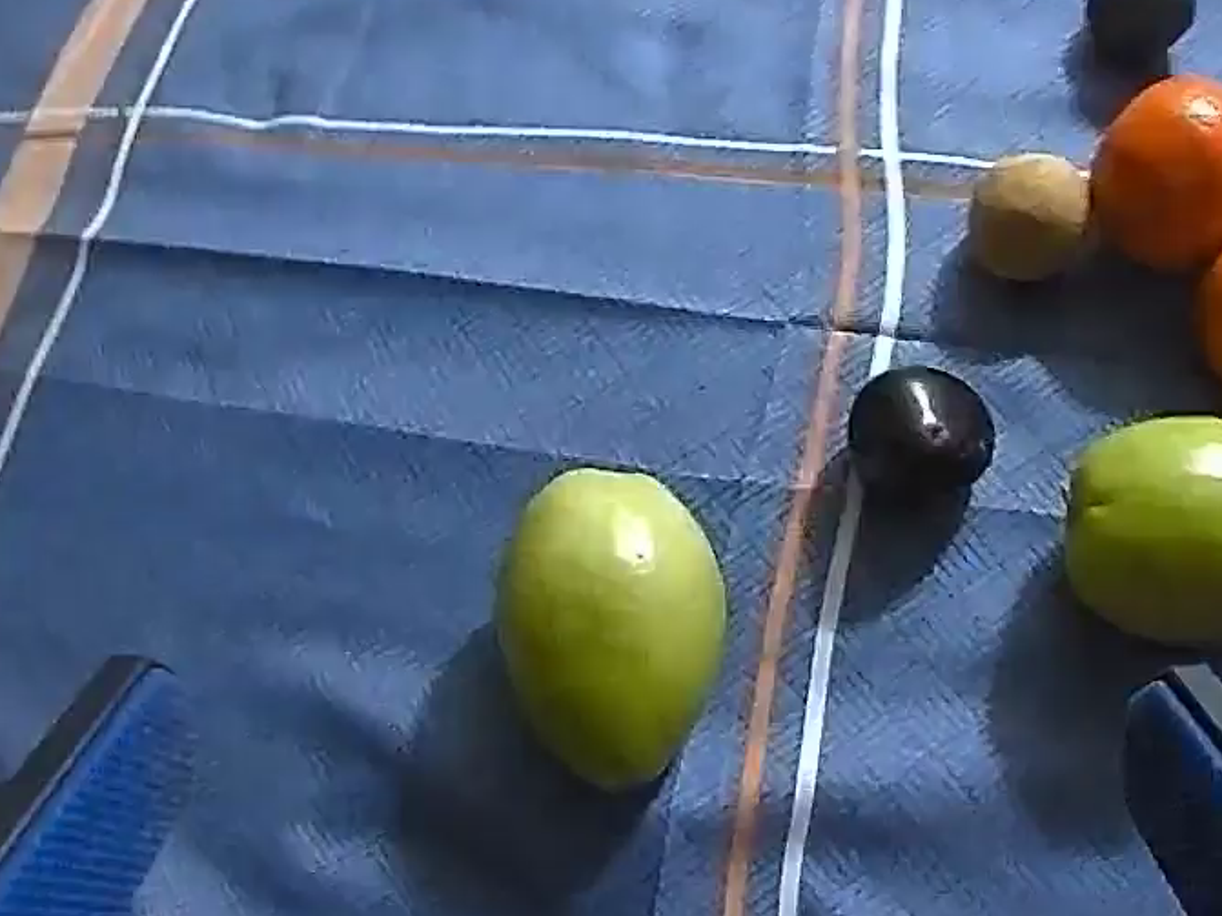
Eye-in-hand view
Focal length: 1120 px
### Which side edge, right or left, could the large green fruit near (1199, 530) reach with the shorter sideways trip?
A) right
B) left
A

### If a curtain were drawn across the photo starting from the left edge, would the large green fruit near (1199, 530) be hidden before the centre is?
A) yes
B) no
B

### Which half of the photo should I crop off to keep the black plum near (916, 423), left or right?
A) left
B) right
A

